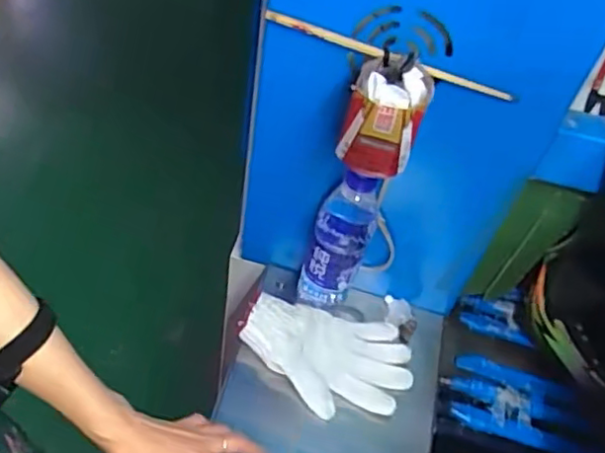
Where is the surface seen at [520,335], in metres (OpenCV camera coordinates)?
(0.279, 0.141, 0.828)

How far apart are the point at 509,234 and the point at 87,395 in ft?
1.552

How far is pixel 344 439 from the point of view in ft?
3.457

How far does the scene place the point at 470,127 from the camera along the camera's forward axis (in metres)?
0.644

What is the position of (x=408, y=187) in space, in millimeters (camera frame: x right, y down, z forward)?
(125, -47, 755)

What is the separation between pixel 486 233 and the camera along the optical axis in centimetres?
70.6

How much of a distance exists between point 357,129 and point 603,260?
0.348 m

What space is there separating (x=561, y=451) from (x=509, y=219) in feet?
0.922

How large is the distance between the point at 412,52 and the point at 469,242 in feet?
0.872

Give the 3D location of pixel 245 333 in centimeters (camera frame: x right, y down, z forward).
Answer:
(-6.6, 12.4, 70.0)

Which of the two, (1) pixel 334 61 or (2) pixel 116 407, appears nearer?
(2) pixel 116 407

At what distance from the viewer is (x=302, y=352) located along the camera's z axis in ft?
2.330

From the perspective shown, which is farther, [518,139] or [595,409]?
[595,409]

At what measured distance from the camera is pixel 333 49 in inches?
22.77

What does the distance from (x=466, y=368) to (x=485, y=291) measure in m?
0.105

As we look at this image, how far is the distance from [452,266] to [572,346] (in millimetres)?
165

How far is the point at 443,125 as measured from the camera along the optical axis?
0.665 meters

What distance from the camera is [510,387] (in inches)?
30.40

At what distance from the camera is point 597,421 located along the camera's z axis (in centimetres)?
72.6

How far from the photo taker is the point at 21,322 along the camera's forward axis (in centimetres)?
44.5

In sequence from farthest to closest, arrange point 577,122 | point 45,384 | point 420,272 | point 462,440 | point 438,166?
point 462,440
point 420,272
point 438,166
point 577,122
point 45,384

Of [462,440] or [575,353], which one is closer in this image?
[575,353]

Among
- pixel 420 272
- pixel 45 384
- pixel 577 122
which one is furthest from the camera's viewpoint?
pixel 420 272
